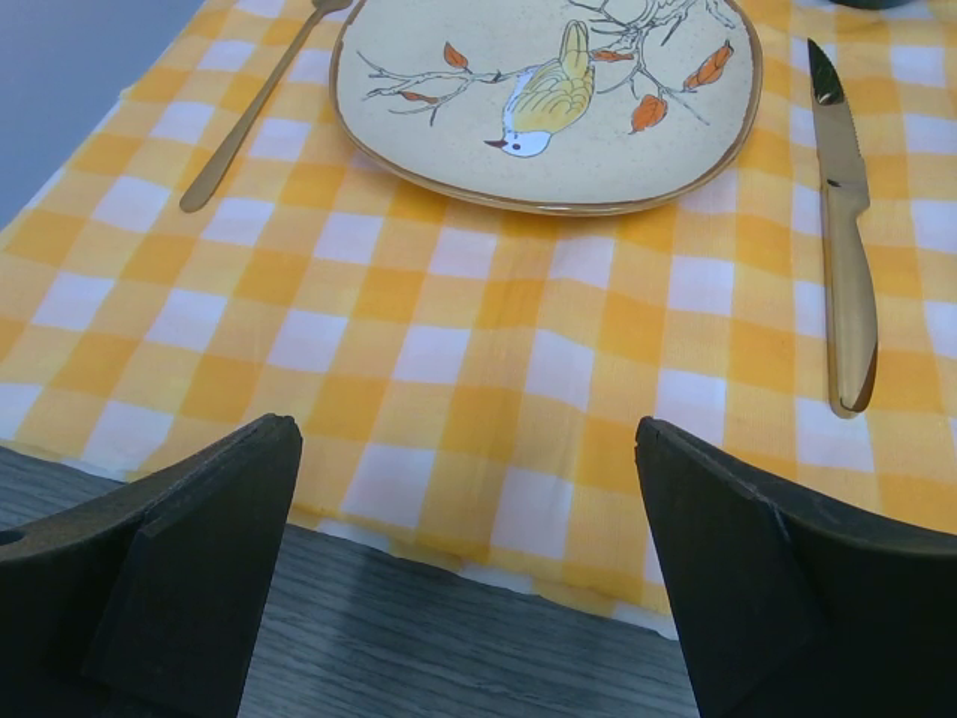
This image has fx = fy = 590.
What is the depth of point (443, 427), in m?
0.197
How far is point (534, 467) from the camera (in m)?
0.192
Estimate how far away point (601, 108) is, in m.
0.271
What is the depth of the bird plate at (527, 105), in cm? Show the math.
Physical size ~ 18.2 cm
Edge pixels: (335, 107), (755, 107)
Apparent size = 755 - 335 = 420 px
Depth = focal length * physical size / apparent size = 590 * 18.2 / 420 = 25.6 cm
